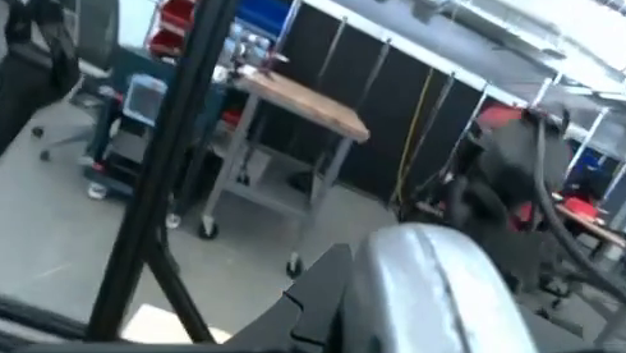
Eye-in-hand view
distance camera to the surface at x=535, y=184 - 29 centimeters
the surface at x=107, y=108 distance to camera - 232 centimeters
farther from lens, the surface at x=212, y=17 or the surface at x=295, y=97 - the surface at x=295, y=97
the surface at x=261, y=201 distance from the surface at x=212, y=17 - 205 centimeters
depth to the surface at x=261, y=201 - 247 centimeters
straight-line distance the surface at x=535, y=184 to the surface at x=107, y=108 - 243 centimeters
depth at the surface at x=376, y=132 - 453 centimeters
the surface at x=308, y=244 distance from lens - 297 centimeters
